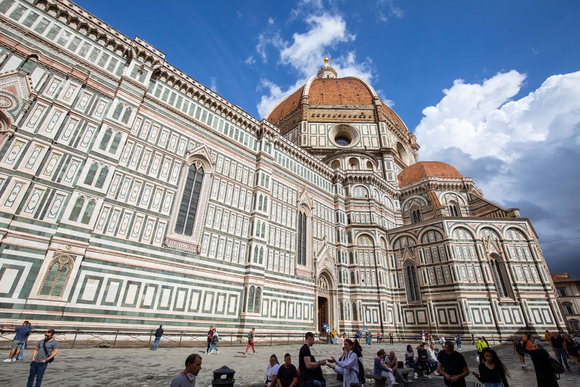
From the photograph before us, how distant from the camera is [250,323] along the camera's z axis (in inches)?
666

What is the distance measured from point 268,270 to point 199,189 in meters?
7.10

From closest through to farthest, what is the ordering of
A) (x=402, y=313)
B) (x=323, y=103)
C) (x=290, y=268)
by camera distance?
1. (x=290, y=268)
2. (x=402, y=313)
3. (x=323, y=103)

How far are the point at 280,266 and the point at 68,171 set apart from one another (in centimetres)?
1345

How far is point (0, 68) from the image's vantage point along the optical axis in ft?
40.1

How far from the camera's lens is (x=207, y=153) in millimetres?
18750

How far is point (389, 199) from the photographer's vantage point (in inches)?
1259

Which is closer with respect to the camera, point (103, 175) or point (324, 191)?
point (103, 175)

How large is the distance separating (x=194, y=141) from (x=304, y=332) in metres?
15.3

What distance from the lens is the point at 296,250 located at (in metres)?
22.3

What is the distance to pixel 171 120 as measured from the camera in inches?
701

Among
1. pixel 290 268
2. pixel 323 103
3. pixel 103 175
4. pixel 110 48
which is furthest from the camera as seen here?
pixel 323 103

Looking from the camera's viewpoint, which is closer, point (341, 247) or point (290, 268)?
point (290, 268)

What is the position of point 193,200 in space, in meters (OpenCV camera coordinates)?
(-5.81, 0.41, 17.33)

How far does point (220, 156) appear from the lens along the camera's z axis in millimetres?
19703

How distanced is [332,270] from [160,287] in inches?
577

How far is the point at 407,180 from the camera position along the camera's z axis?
33.7 m

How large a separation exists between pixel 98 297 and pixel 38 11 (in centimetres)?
1431

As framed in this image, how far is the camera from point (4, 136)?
38.0ft

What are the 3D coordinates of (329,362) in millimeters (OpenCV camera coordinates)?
(748, 3211, 5484)

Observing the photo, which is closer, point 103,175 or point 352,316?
point 103,175

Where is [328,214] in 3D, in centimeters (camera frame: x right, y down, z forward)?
(358, 198, 2706)

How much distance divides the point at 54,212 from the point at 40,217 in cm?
49
